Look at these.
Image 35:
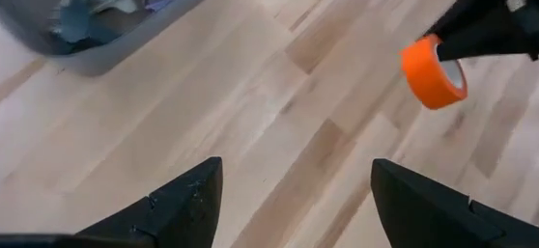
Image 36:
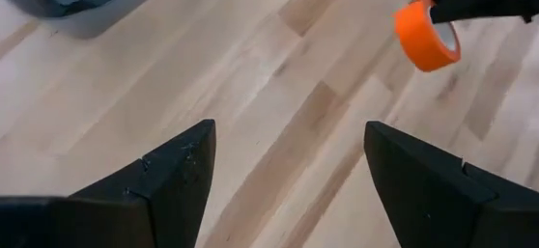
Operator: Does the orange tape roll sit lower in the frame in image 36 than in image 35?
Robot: No.
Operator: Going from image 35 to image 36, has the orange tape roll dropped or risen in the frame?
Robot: Risen.
